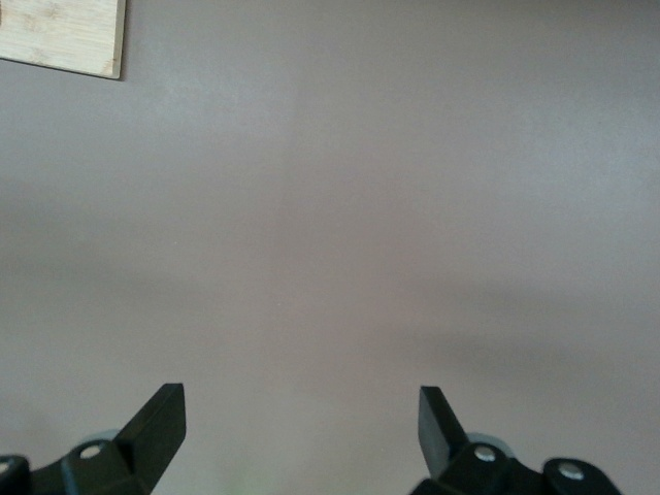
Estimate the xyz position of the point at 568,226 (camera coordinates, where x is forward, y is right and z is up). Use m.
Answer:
(0.520, 0.310, 0.030)

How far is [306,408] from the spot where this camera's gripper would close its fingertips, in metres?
0.467

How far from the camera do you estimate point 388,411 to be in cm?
58.7

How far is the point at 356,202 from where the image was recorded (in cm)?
53.2

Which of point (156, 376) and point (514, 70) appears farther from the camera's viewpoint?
point (156, 376)

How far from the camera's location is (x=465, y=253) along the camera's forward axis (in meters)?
0.536

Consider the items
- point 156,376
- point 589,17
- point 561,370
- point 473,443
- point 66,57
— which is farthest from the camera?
point 156,376

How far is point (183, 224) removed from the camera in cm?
55.2

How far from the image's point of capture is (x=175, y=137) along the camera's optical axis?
530 millimetres

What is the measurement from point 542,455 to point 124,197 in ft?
2.324

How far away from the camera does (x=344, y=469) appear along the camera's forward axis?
0.611 metres

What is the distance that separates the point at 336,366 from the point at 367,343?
57 mm

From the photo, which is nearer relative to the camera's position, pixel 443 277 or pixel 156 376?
pixel 443 277

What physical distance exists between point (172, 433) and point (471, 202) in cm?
46.9

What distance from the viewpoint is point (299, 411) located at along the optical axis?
59.7cm

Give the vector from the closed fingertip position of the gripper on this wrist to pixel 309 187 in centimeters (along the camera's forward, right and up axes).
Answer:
(36.8, -1.9, 14.2)

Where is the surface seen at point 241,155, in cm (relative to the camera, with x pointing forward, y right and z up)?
(52.9, -12.0, 12.5)

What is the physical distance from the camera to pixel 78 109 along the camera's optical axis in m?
0.530

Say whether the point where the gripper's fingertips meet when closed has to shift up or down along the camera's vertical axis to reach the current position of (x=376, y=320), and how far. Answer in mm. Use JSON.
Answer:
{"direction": "down", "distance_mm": 40}

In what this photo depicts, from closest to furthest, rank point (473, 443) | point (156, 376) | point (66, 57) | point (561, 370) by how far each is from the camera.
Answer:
point (473, 443) < point (66, 57) < point (561, 370) < point (156, 376)

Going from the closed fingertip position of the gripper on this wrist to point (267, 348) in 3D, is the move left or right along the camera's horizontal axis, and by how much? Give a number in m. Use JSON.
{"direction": "left", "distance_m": 0.084}

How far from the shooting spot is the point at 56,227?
1.850ft

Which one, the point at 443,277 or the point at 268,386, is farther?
the point at 268,386

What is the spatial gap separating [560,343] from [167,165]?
1.947ft

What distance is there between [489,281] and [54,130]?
62.6 centimetres

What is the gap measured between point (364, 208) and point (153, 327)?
354 millimetres

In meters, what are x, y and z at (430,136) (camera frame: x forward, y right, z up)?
(0.510, 0.125, 0.144)
